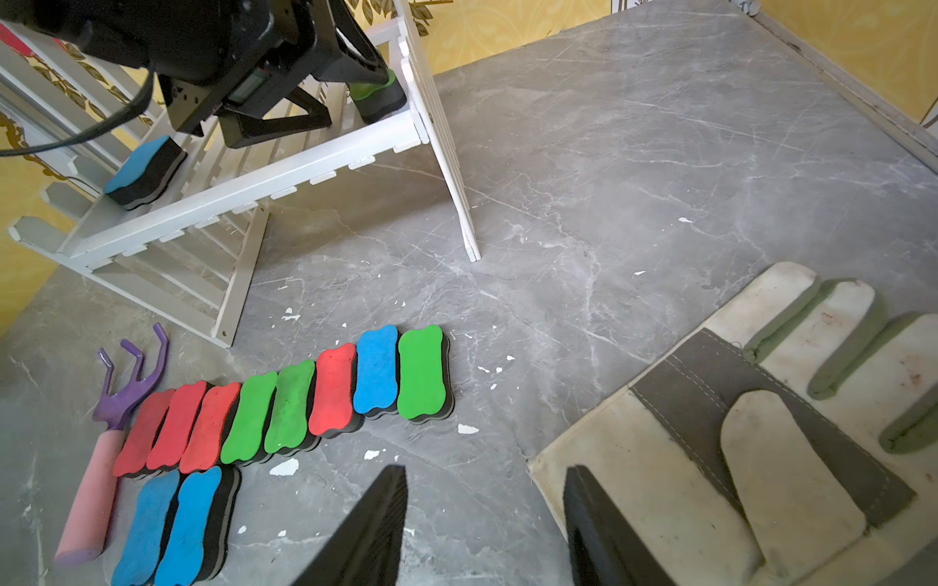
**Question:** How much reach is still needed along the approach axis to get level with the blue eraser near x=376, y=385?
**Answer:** ~141 mm.

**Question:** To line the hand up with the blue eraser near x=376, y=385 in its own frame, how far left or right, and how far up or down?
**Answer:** 83 mm to the left / 88 mm down.

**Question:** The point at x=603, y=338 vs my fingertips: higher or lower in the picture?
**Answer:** Higher.

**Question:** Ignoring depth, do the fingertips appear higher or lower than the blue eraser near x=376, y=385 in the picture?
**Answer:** Lower.

